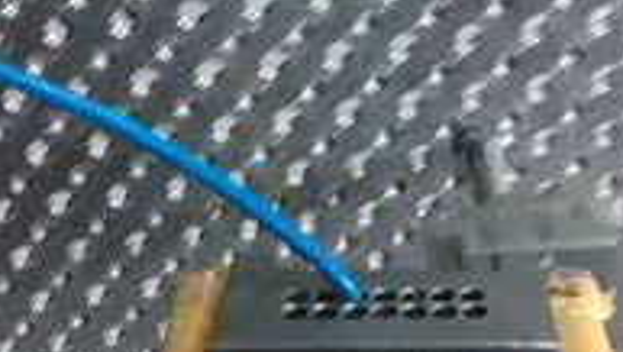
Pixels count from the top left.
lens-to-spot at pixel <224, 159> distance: 12.4 in
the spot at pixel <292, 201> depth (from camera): 12.7 in
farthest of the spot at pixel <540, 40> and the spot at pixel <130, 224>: the spot at pixel <130, 224>
